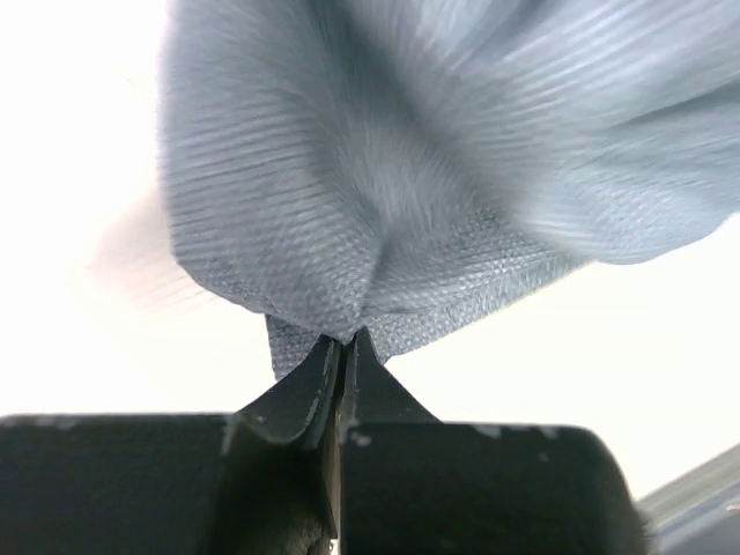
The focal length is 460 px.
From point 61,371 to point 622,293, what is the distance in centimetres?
29.7

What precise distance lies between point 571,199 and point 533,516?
0.514 feet

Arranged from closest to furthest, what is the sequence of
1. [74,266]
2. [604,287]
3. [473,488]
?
1. [473,488]
2. [74,266]
3. [604,287]

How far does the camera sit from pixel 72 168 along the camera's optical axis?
169 millimetres

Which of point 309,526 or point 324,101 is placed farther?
point 324,101

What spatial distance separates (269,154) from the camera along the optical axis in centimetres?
14.8

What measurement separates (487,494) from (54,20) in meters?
0.196

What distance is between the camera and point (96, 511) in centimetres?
2.9

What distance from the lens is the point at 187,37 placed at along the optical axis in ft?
0.474

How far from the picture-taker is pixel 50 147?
165 millimetres

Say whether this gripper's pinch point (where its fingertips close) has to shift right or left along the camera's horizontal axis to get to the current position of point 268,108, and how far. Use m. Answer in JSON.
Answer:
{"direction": "left", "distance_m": 0.028}

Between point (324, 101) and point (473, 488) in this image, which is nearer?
point (473, 488)

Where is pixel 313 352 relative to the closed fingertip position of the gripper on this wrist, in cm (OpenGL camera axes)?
(-1.0, -0.1, 3.4)

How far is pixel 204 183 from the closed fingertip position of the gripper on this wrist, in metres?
0.071

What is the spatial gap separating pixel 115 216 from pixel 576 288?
9.22 inches

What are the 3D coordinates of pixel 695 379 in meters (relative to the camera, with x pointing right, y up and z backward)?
(0.228, -0.069, -0.319)

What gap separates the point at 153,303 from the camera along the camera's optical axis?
19.7cm

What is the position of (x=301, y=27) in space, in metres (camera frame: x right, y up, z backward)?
(-0.023, 0.083, -0.146)

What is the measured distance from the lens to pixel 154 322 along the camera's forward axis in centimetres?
20.1

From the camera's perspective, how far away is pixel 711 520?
1.336 feet

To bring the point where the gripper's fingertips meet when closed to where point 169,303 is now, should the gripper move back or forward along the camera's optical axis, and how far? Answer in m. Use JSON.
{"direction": "forward", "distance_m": 0.050}

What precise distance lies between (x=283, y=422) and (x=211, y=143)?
0.108 metres

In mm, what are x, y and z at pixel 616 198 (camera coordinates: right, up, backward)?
(89, 30, -164)

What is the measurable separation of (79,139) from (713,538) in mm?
576

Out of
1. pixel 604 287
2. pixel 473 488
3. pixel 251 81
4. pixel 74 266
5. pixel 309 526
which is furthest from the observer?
pixel 604 287

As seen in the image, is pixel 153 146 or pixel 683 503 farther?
pixel 683 503

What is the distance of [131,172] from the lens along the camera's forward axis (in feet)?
0.573
